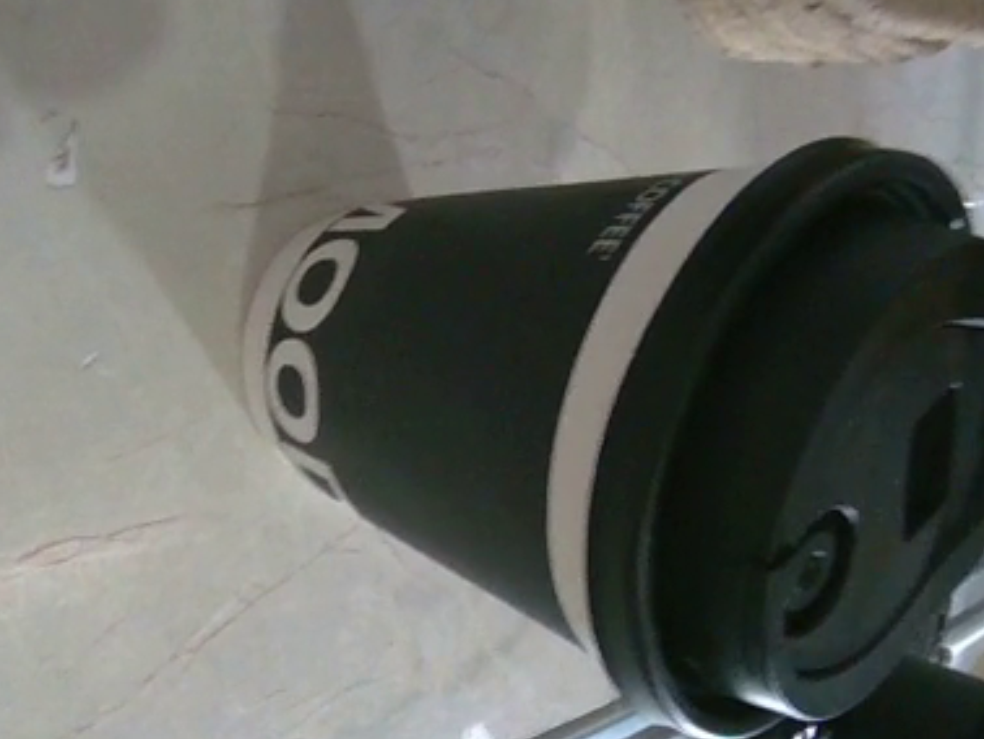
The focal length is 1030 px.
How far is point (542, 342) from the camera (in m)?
0.139
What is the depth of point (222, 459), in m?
0.215
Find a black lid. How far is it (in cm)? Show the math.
Location: (870, 399)
Endpoints: (714, 724), (963, 226)
Size in pixels = √((963 - 714)² + (724 - 226)²) = 557 px
Physical size ≈ 7.5 cm
Distance = focal length × physical size / size in pixels = 1030 × 7.5 / 557 = 13.9 cm
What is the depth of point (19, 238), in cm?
17.6
